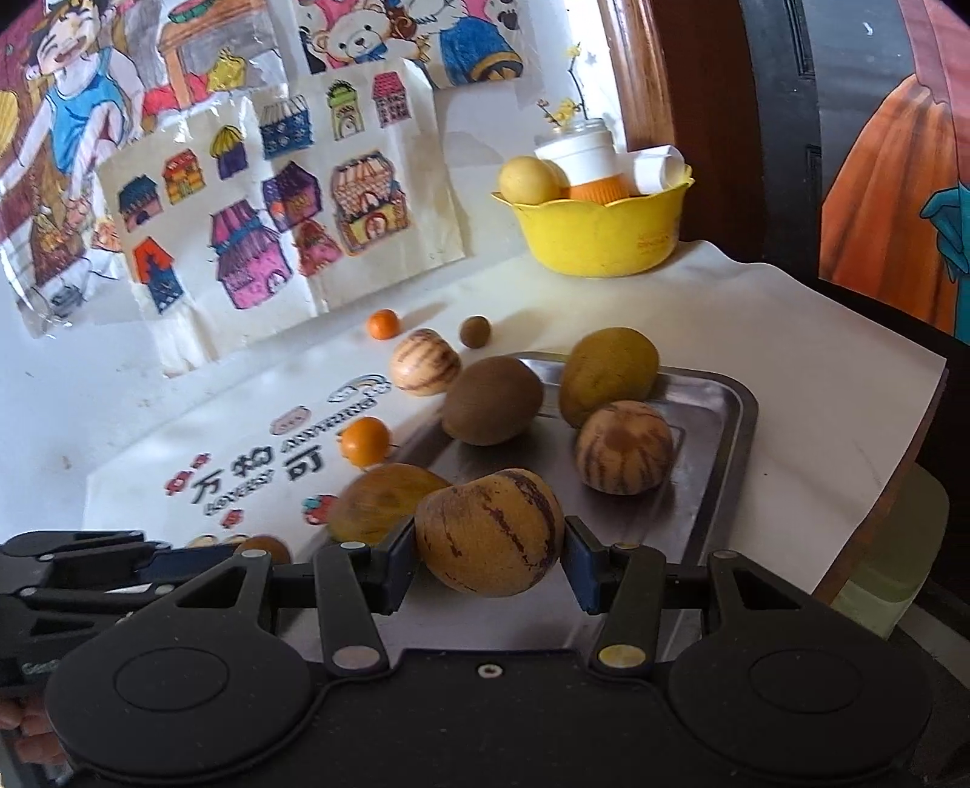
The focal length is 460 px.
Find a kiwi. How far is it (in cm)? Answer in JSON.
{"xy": [493, 400], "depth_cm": 26.7}
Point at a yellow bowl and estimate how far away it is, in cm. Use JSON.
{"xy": [628, 236], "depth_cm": 38.6}
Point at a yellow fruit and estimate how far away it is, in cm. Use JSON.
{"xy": [614, 365], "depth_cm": 24.9}
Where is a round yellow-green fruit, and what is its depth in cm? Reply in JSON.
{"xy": [527, 182], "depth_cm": 38.1}
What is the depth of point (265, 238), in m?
0.397
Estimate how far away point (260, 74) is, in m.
0.308
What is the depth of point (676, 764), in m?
0.035
